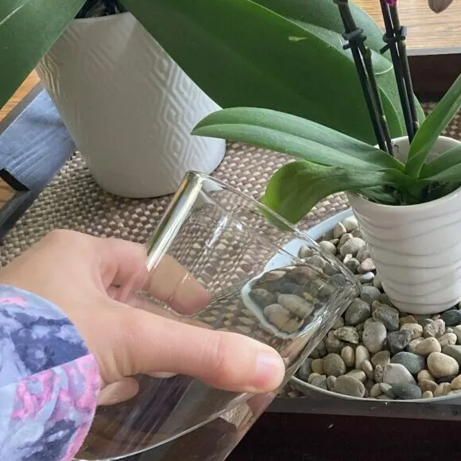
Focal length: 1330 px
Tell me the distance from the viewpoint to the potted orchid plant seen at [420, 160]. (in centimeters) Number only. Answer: 74.2
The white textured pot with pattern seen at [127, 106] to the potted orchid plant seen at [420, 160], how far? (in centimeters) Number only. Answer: 26.9
